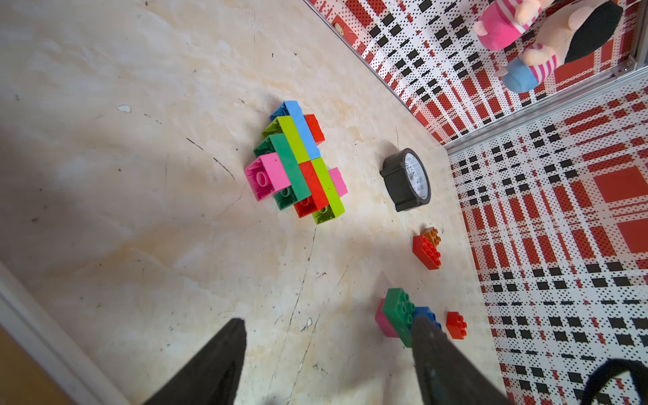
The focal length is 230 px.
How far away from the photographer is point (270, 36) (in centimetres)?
30.1

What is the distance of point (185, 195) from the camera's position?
17.6 centimetres

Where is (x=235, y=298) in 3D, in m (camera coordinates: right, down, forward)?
(-0.073, 0.073, 0.180)

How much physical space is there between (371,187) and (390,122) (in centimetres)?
21.0

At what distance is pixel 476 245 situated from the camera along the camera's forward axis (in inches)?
28.99

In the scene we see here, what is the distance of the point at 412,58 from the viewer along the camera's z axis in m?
0.570

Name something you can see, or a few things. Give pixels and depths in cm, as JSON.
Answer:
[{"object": "part-built heart", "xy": [297, 160], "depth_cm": 22.7}]

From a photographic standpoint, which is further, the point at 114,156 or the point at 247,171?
the point at 247,171

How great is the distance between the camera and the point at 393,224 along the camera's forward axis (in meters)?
0.392

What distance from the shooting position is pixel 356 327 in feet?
0.867

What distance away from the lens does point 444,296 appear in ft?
1.492

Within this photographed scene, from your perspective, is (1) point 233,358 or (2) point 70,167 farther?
(2) point 70,167

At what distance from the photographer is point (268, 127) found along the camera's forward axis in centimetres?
23.5

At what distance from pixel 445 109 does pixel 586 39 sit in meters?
0.311

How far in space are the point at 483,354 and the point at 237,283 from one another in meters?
0.602

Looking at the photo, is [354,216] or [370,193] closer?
[354,216]

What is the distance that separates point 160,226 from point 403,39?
1.965ft

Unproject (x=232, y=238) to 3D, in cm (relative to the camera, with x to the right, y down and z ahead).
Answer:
(-8.0, 3.0, 19.2)
